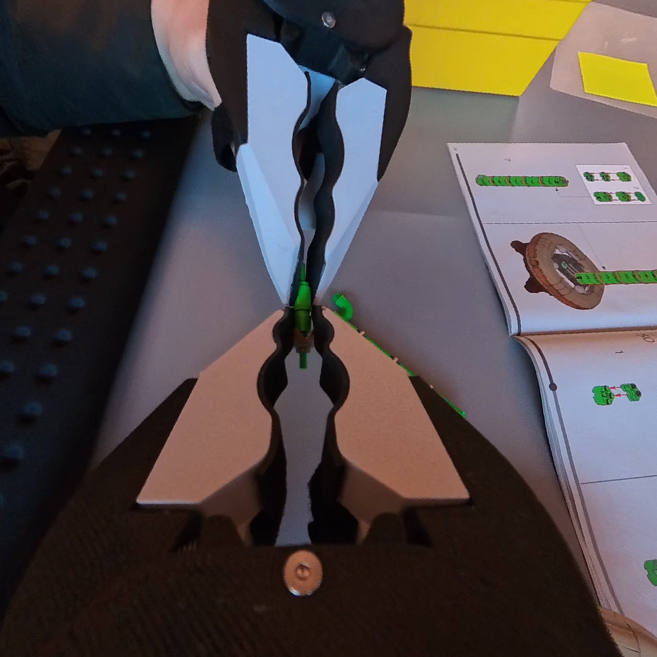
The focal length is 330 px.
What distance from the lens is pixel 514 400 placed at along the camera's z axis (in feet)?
0.72

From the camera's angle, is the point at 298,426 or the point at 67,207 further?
the point at 67,207

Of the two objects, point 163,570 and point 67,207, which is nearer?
point 163,570

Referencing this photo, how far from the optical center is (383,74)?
156 millimetres

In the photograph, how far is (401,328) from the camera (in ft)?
0.76

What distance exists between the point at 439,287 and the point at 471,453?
192 mm

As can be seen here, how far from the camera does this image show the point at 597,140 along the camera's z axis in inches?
13.57

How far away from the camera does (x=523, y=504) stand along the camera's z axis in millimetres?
64

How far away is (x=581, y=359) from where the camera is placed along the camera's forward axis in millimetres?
221

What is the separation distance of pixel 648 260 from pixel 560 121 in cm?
17.0

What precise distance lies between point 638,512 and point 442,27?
38.8 cm

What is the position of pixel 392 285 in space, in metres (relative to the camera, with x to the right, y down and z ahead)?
(0.046, -0.030, 0.248)

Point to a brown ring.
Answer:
[301, 338]

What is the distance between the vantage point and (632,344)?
0.755 feet

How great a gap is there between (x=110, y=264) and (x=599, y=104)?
1.599 ft

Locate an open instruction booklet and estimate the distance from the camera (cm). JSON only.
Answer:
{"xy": [597, 289], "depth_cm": 26.0}

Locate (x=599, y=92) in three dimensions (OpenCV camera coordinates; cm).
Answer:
(28.4, -24.7, 38.1)

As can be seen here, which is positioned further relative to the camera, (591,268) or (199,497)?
(591,268)

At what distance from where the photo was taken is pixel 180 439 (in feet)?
0.24
